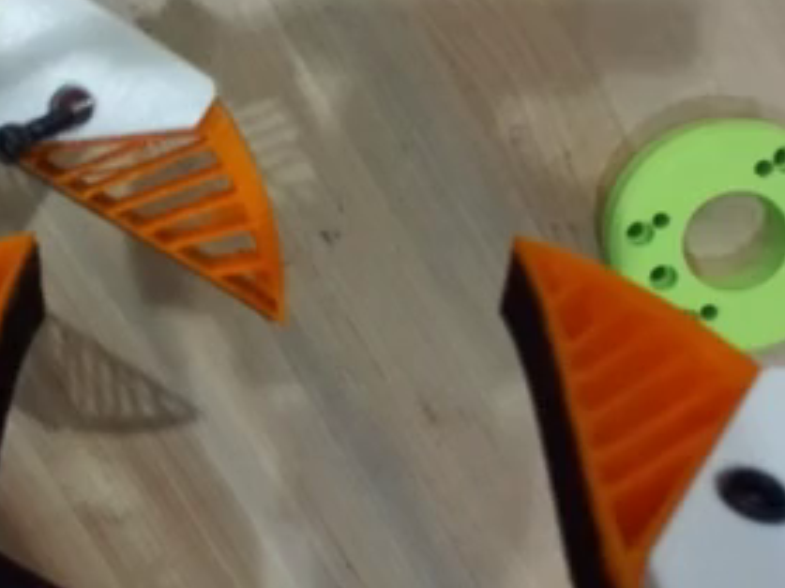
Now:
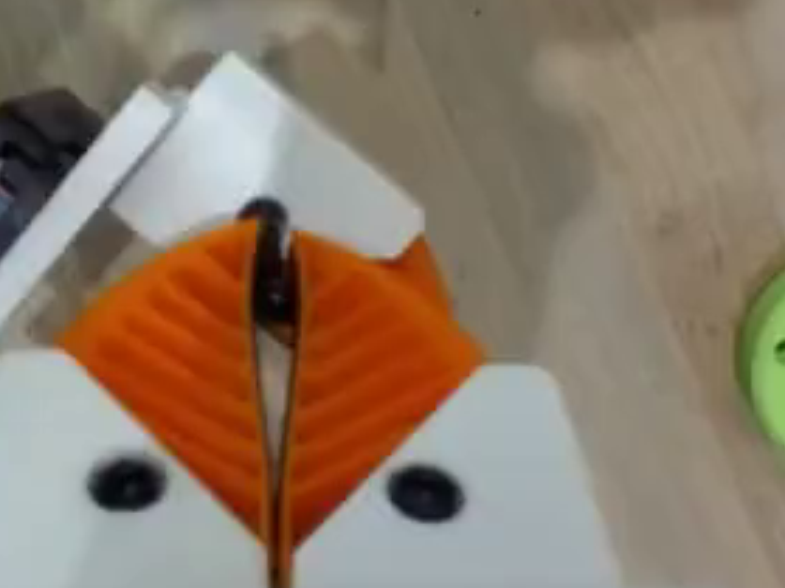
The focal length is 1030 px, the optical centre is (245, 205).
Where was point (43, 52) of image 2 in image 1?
out of view
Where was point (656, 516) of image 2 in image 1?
hidden
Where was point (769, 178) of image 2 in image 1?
[601, 79]
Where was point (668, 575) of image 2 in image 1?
hidden
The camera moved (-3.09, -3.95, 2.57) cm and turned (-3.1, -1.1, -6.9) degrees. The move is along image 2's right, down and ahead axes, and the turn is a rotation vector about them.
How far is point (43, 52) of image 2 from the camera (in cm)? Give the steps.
Match in image 1: out of view, so can't triangulate
Estimated depth ≈ 35.6 cm
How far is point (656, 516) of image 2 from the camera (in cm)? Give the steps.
Match in image 1: hidden, so can't triangulate
Estimated depth ≈ 36.2 cm
